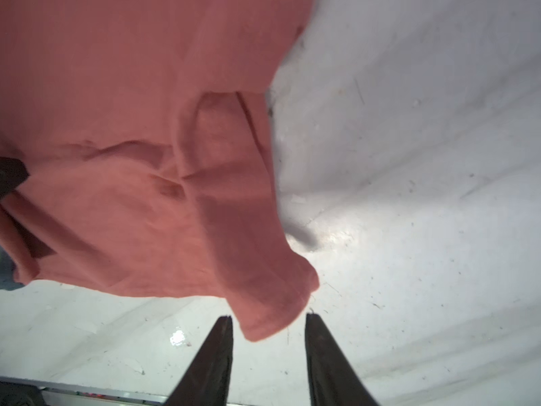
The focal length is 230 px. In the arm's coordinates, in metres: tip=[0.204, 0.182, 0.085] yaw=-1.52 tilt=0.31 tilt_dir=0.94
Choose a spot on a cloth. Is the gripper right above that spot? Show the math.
Cloth: pixel (116, 92)
Spot straight below the gripper: (276, 288)
Gap right in the picture ≈ -0.109 m
Gap up in the picture ≈ 0.095 m
Picture right, in the arm's axes = (cos(yaw), sin(yaw)) = (cos(-1.52), sin(-1.52)) = (0.051, -0.999)
Picture up, in the arm's axes = (-sin(yaw), cos(yaw)) = (0.999, 0.051)
Move = gap right × picture right + gap up × picture up = -0.109 × (0.051, -0.999) + 0.095 × (0.999, 0.051) = (0.089, 0.114) m
Goal = tip + move = (0.204, 0.182) + (0.089, 0.114) = (0.293, 0.296) m
Length of the move = √(0.089² + 0.114²) = 0.145 m
Lined up (within 0.02 m)? 0.145 ≥ 0.02, so no
